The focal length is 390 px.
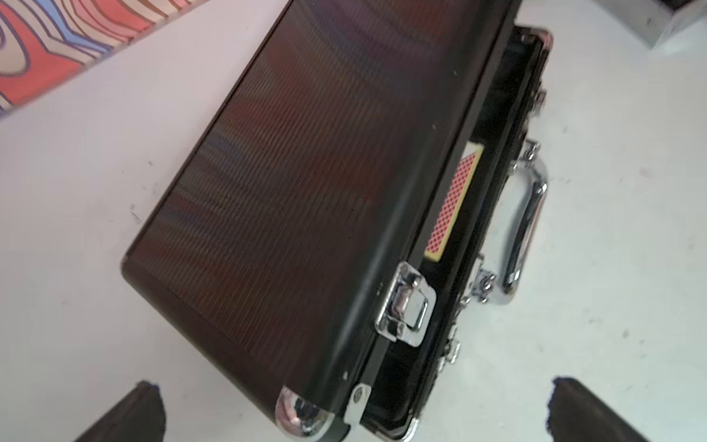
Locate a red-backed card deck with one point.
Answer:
(452, 208)

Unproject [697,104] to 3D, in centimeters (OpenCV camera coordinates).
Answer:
(26.9, -8.6, 30.5)

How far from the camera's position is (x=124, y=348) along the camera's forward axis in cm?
32.2

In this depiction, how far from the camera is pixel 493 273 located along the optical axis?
28.5 cm

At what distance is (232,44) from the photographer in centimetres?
41.3

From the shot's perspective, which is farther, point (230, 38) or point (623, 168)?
point (230, 38)

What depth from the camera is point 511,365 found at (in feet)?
0.89

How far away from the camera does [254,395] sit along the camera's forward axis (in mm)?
161

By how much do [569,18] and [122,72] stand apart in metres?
0.47

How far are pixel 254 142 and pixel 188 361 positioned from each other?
170 millimetres

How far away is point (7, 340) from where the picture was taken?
34.3 cm

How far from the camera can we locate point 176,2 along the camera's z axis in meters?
0.46

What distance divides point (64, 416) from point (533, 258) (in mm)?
371

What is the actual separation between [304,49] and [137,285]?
188 millimetres

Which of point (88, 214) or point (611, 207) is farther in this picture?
point (88, 214)

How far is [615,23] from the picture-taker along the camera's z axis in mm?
340

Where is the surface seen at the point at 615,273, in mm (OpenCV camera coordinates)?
(179, 32, 278)

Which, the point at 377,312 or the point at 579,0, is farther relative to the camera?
the point at 579,0
